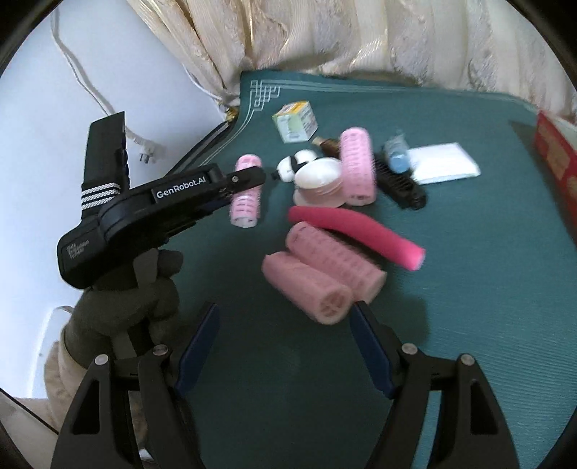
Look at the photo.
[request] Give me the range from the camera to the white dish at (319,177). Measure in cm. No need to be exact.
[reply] 20 centimeters
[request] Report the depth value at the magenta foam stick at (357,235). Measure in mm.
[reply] 142 millimeters
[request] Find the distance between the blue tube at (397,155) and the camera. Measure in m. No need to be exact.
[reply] 0.15 meters
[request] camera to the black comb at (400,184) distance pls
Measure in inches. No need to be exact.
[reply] 6 inches
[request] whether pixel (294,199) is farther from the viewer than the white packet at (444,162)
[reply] yes
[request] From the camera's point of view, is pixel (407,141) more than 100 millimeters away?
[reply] yes
